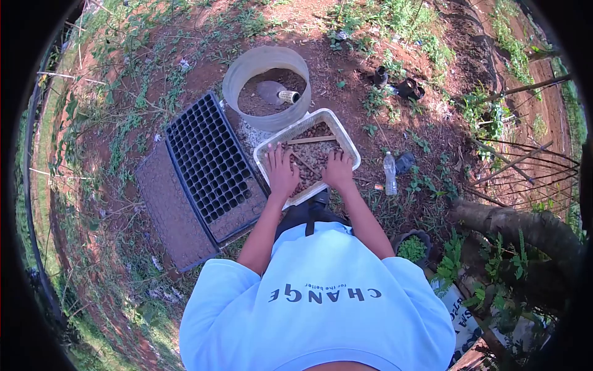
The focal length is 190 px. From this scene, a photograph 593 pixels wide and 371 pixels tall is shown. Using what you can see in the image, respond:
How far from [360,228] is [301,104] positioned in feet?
1.205

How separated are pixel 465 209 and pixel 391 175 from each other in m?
0.652

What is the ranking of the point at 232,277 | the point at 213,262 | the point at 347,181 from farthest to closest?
the point at 347,181, the point at 213,262, the point at 232,277

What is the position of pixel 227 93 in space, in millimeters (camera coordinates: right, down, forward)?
(-221, -267, 465)

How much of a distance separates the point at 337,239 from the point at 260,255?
17.8cm

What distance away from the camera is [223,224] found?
2.092 feet

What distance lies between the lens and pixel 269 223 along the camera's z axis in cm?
47.0

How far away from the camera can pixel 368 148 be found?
4.394 feet

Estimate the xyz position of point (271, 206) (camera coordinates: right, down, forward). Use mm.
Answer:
(-87, 52, 499)

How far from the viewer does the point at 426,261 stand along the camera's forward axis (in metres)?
1.082

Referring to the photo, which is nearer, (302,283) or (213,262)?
(302,283)

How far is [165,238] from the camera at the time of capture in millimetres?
651

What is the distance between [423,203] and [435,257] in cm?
46.5

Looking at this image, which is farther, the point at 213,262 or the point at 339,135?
the point at 339,135

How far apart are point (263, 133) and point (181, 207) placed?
17.39 inches

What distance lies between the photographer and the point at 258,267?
38.7 cm

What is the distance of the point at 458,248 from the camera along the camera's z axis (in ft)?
2.635

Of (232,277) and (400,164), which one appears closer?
(232,277)

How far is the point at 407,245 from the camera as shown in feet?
3.523

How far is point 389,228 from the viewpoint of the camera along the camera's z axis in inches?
51.17

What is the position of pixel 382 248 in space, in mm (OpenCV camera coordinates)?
(175, 137, 381)

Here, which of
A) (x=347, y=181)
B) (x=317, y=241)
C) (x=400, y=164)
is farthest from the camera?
(x=400, y=164)

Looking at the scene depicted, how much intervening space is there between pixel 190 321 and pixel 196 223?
1.793 feet
